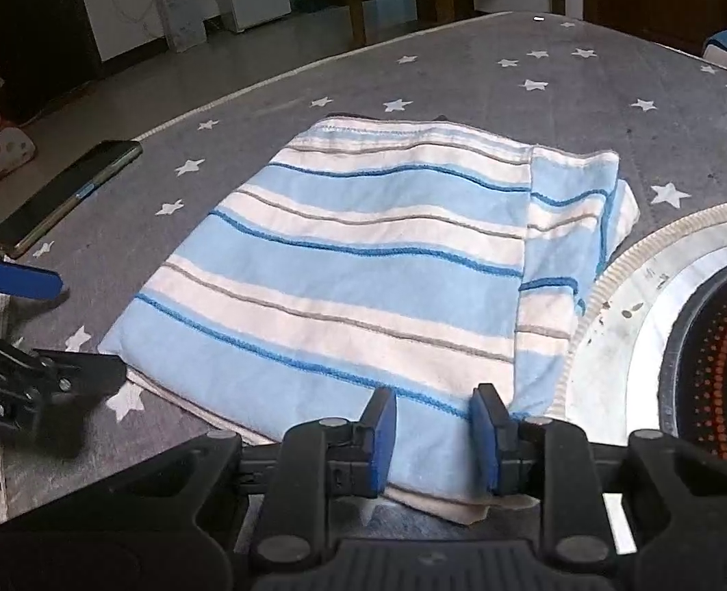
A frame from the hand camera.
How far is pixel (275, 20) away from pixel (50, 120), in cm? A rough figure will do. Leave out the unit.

205

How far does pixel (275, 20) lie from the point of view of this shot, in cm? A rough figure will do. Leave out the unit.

385

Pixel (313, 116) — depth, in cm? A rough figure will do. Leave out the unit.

42

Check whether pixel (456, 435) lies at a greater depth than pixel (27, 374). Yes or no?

no

